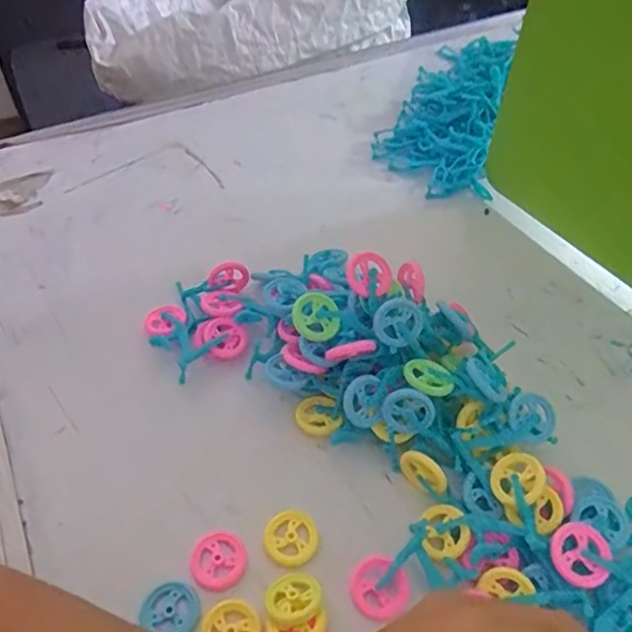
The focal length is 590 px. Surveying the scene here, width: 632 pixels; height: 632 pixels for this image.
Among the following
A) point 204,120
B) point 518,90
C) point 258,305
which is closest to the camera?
point 258,305

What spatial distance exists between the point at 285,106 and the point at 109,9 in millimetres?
272

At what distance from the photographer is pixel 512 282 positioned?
1.477ft

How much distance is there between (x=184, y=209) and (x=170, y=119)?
14.4cm

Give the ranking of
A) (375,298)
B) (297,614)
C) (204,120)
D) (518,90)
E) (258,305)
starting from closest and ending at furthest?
1. (297,614)
2. (375,298)
3. (258,305)
4. (518,90)
5. (204,120)

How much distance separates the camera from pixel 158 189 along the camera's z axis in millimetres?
526

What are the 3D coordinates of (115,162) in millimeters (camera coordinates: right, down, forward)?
(-189, -145, 556)

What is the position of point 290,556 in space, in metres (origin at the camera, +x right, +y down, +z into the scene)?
(-0.014, 0.130, 0.320)

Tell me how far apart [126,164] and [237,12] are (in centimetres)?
21.1

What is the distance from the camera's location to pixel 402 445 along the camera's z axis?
351 millimetres

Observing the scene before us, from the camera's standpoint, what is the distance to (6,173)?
537mm

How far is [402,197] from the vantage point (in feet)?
1.700

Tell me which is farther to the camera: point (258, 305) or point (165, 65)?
point (165, 65)

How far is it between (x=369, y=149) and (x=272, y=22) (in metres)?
0.199

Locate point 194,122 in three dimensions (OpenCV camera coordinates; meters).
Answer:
(-0.122, -0.195, 0.594)

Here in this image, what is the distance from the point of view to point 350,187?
1.733ft

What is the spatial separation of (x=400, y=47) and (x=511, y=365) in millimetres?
472

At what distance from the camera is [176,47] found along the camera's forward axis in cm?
62.4

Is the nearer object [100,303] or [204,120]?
[100,303]

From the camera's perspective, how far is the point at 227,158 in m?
0.552

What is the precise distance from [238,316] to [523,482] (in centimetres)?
20.9

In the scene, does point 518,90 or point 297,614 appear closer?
point 297,614

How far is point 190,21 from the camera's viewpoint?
0.615 m
